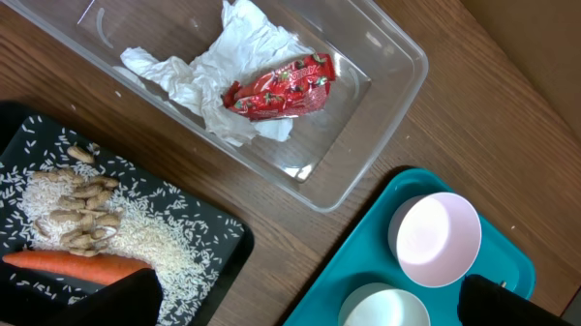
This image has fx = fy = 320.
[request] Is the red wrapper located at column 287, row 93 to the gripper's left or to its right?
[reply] Left
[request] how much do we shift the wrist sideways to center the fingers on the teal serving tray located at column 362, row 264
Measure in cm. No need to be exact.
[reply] Right by 7 centimeters
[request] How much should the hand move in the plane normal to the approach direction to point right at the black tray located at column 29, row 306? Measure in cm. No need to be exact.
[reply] Left by 29 centimeters, down by 19 centimeters
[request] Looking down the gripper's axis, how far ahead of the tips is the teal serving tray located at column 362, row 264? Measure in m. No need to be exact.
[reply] 0.25 meters
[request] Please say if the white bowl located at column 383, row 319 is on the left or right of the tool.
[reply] Right
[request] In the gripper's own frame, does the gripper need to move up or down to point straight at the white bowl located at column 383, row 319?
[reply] Down
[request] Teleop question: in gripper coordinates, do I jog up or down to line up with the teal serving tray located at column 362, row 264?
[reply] Down
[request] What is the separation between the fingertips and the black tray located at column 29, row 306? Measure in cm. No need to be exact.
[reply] 38 centimeters
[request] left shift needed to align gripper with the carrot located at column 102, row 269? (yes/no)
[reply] Yes
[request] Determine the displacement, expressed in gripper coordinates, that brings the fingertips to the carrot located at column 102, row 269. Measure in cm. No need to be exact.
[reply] Left by 22 centimeters, down by 16 centimeters, forward by 17 centimeters
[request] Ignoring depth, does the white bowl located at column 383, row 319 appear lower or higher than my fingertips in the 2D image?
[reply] Lower
